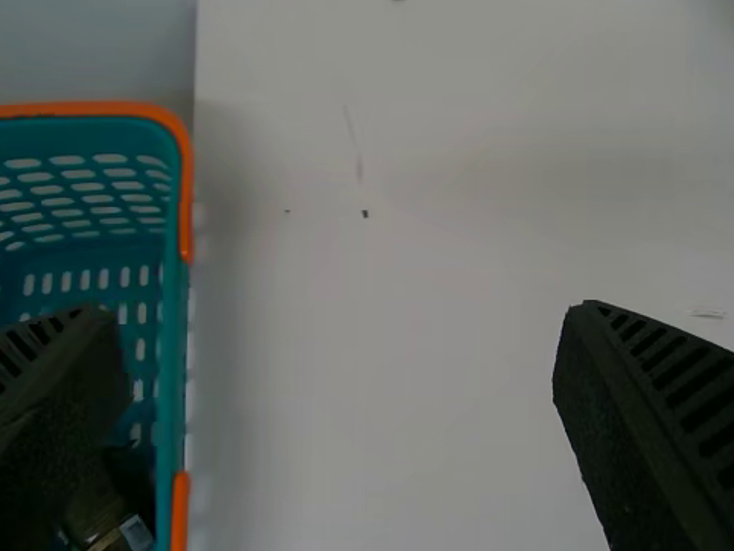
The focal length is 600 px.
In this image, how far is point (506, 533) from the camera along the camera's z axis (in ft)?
1.209

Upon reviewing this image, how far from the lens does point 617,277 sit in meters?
0.421

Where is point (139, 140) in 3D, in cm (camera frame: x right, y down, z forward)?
(-16.7, -9.9, 43.7)

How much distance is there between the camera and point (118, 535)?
17.25 inches

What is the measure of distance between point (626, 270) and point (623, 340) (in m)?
0.356

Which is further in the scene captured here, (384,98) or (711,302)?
(384,98)

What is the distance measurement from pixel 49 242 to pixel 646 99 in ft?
1.797

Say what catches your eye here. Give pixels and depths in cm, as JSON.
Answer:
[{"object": "basket", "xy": [171, 352], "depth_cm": 35.1}]

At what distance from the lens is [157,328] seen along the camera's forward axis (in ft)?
1.841

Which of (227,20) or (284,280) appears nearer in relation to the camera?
(284,280)

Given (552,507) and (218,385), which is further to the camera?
(218,385)

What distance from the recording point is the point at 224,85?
481 millimetres

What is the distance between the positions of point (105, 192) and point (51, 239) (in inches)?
4.05

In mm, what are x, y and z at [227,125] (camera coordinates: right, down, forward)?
(-110, -119, 470)

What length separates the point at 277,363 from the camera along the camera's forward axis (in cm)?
40.7

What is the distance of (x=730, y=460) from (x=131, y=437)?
1.754ft

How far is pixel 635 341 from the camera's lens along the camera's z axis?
0.315 ft

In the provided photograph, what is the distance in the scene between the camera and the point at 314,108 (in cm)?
47.3
